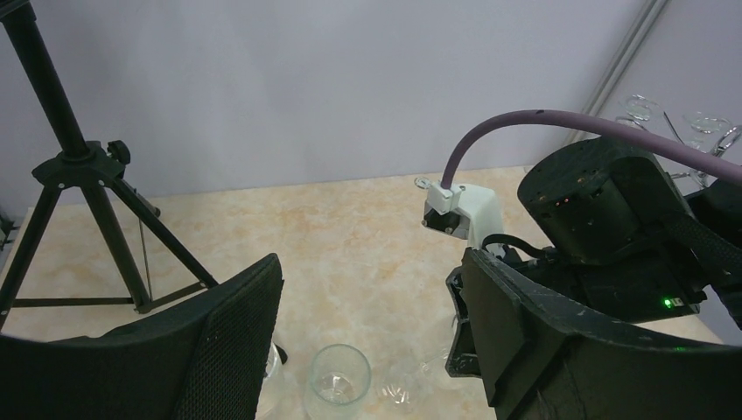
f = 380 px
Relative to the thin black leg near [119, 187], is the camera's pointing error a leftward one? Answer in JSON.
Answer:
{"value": "no"}
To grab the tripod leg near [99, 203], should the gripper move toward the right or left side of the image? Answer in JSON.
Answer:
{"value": "left"}
